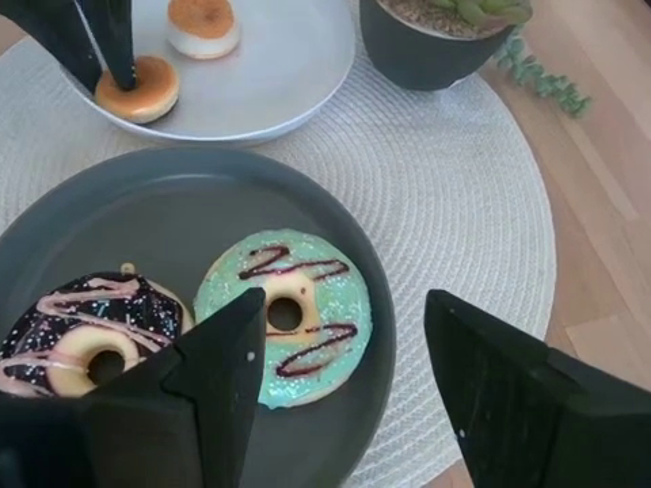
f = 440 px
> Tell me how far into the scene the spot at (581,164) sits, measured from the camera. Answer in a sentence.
I'd say 31.2 cm.
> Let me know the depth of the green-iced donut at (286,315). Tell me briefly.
Looks like 21.0 cm.
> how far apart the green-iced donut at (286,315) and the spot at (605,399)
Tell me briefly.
Close to 16.0 cm.
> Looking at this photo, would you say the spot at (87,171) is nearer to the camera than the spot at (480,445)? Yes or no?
no
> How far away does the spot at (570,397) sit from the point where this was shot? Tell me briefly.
Roughly 6.2 cm from the viewpoint.
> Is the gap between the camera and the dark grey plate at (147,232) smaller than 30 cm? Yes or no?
yes
